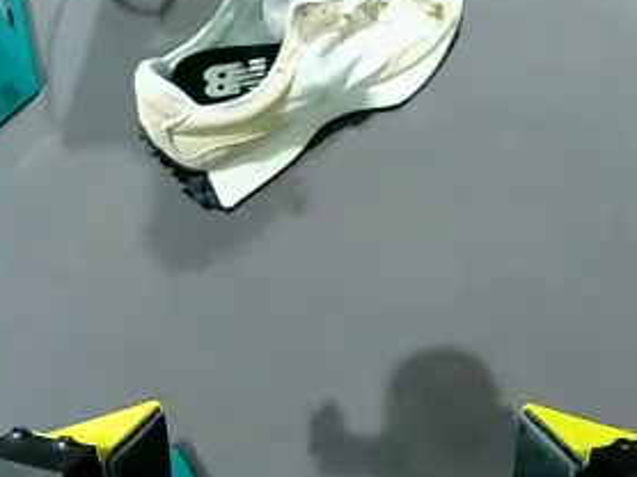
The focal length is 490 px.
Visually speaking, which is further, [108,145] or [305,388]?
[108,145]

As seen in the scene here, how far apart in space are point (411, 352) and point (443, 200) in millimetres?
110

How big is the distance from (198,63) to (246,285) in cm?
15.8

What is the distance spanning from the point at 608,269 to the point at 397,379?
0.168 meters

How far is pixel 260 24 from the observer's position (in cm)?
32.0

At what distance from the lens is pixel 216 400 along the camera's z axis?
311mm

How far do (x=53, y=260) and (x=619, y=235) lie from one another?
0.452m

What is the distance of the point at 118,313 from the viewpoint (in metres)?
0.346

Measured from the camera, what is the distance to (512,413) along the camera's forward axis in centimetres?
27.6

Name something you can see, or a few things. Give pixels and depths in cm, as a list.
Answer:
- sneaker (303, 58): 29.4 cm

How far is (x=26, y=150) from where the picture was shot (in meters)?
0.429

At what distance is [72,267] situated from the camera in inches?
14.48

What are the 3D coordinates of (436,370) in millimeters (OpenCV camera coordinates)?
(74, 84, 295)

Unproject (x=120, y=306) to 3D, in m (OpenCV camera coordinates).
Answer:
(-0.152, 0.051, 0.348)

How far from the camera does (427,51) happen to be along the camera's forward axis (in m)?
0.349

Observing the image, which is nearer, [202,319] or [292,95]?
[292,95]

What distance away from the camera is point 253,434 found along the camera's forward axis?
0.299 m

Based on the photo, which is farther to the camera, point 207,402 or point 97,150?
point 97,150
